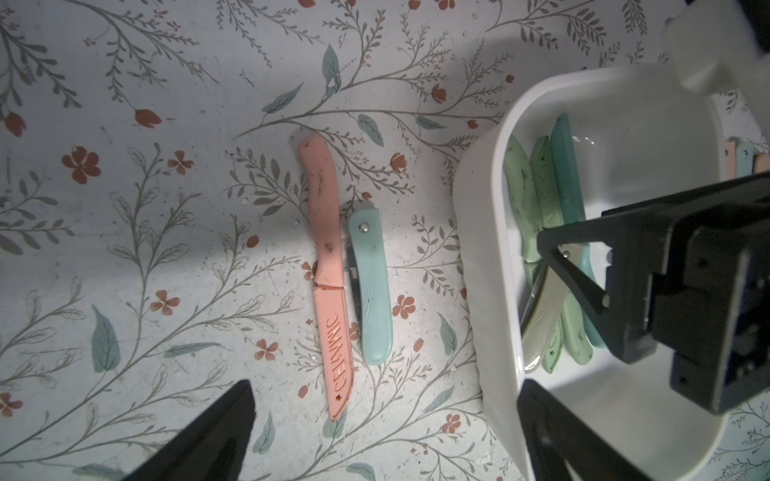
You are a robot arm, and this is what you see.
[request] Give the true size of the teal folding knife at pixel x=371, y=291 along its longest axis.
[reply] roughly 0.098 metres
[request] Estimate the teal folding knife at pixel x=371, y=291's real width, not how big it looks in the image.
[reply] roughly 0.020 metres
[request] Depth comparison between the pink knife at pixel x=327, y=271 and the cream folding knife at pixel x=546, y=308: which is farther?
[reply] the cream folding knife
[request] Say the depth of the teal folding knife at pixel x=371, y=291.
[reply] roughly 0.173 metres
